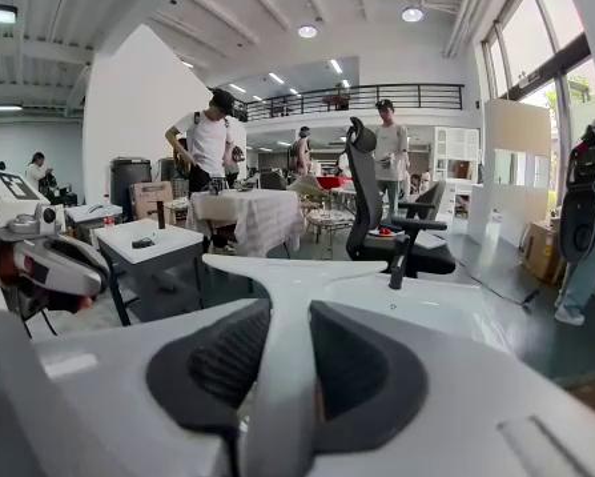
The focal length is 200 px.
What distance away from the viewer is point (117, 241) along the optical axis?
882 millimetres

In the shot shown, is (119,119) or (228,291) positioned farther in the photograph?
(119,119)

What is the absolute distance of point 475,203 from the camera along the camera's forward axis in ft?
7.902

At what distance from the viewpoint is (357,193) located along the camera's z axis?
99.2 centimetres

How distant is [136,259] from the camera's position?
0.749 m

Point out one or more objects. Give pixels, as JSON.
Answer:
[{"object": "white handle", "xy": [284, 395]}]

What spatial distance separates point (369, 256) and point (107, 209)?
2.389 meters

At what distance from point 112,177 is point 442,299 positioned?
3.490 metres

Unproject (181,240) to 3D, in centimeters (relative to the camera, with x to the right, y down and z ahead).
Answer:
(-61.5, 2.6, 98.9)

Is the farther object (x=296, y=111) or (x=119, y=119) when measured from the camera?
(x=296, y=111)

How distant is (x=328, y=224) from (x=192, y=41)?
8.610m

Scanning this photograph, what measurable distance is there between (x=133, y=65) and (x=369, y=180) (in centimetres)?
403.9

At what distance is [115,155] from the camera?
2.144m

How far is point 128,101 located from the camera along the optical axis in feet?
6.942

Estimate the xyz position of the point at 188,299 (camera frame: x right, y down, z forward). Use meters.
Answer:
(-0.621, 0.365, 1.077)

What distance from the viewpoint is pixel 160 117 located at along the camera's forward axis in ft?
9.079

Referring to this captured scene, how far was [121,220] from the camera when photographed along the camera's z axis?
1766mm

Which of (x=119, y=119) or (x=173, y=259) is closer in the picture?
(x=173, y=259)
